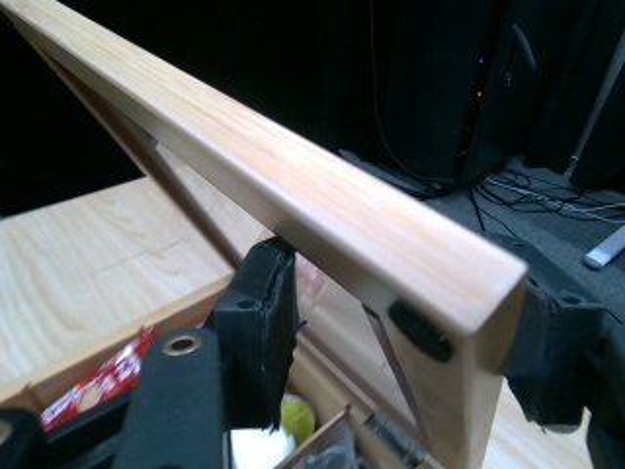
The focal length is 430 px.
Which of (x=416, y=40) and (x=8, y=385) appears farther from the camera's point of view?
(x=416, y=40)

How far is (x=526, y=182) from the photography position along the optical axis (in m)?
1.89

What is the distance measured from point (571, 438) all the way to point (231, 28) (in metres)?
1.30

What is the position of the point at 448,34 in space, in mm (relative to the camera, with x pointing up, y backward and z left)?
(667, -1373, -453)

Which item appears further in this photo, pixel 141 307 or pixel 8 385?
pixel 141 307

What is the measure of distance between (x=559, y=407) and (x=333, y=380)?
0.704 ft

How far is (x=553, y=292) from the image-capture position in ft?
0.23

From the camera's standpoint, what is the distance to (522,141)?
1.95 meters

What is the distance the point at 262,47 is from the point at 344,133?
0.49m

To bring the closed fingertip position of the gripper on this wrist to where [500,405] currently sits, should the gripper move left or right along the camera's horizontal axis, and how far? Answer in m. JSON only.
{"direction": "right", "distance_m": 0.139}

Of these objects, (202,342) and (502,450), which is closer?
(202,342)

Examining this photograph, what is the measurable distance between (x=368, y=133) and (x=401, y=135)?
0.14 meters

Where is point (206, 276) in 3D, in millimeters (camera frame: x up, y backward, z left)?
(-44, -456, 110)

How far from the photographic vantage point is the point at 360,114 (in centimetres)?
169.4

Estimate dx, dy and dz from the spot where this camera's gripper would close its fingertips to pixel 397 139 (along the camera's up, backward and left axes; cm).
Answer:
(39.1, -159.0, -32.8)

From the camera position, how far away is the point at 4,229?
0.51 metres

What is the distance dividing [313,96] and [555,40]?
98.9 cm

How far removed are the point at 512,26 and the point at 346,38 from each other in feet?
1.80

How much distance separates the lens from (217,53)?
128.7 centimetres

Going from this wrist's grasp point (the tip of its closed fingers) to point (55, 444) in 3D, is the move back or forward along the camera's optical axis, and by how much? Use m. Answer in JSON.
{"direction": "back", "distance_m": 0.050}

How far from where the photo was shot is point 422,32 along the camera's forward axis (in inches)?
55.76

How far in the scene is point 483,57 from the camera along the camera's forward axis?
1.39 meters

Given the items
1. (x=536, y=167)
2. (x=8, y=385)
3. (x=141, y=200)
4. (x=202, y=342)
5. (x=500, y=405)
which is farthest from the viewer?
(x=536, y=167)

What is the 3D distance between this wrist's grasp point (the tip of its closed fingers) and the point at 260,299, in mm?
47

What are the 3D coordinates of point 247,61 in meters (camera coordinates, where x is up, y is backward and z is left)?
(0.544, -1.356, 0.203)

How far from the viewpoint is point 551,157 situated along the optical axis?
1942mm

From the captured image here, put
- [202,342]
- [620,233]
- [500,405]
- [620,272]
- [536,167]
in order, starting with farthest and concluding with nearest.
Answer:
1. [536,167]
2. [620,233]
3. [620,272]
4. [500,405]
5. [202,342]
